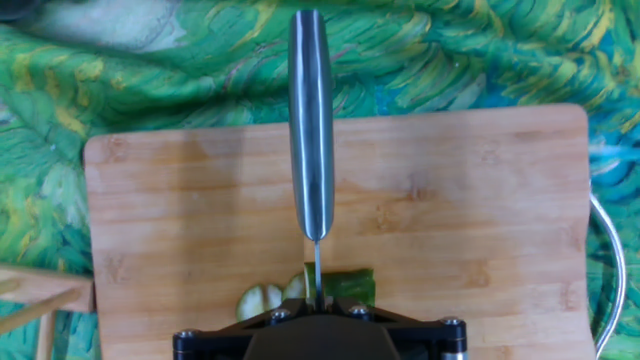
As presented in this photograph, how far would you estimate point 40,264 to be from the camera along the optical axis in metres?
0.321

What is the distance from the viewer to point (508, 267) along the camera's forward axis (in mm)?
302

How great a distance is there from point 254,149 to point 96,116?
0.359 ft

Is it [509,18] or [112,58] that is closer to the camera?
[112,58]

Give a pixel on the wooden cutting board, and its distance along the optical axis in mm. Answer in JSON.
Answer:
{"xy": [470, 209], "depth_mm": 301}

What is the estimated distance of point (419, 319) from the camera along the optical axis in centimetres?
30.5

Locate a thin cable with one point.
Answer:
(621,270)

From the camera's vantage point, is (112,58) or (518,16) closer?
(112,58)

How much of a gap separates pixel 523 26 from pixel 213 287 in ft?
0.901

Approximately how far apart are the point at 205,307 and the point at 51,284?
105 mm

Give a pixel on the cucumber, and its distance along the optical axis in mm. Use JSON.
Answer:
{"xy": [348, 285], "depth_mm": 293}

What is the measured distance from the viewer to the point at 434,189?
30.1 cm

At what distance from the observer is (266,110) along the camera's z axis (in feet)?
1.030

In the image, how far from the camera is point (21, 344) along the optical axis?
32.1 cm

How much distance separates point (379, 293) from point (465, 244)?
0.217 ft

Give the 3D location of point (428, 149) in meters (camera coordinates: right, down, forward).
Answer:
(0.069, -0.024, 0.300)

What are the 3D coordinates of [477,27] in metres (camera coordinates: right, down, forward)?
(0.101, -0.104, 0.297)

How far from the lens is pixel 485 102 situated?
0.311 metres

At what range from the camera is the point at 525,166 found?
11.78 inches
